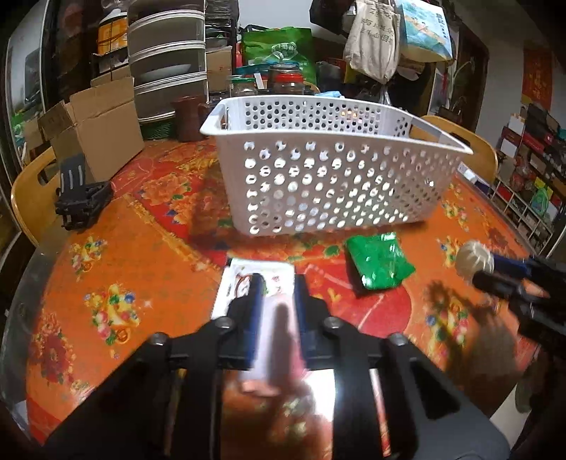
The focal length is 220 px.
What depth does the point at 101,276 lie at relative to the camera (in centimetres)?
18.5

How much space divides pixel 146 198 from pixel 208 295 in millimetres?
211

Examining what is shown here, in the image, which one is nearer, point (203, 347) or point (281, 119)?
point (203, 347)

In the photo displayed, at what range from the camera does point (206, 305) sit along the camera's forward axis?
176 millimetres

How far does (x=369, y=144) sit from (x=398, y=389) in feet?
0.535

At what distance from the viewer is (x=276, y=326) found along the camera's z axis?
163mm

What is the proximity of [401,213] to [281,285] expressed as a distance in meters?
0.167

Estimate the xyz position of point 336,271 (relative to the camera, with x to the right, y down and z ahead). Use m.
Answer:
(0.059, 0.047, 0.207)

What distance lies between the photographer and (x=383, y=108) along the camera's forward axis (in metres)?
0.316

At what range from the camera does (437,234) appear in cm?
24.6

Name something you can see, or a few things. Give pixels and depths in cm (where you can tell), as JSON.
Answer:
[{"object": "sachet", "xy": [247, 276]}, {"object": "black clamp", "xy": [81, 197]}, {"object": "orange floral-patterned table", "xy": [116, 254], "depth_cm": 21.1}, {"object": "cardboard box", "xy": [95, 131]}]

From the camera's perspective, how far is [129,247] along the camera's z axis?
0.221 m

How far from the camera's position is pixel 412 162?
0.566ft

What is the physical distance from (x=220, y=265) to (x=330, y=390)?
15.3 centimetres

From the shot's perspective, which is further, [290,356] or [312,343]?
[290,356]

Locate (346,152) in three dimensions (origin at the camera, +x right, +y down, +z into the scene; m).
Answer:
(0.055, -0.057, 0.160)

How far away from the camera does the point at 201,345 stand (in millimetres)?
66

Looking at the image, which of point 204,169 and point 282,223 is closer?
point 282,223
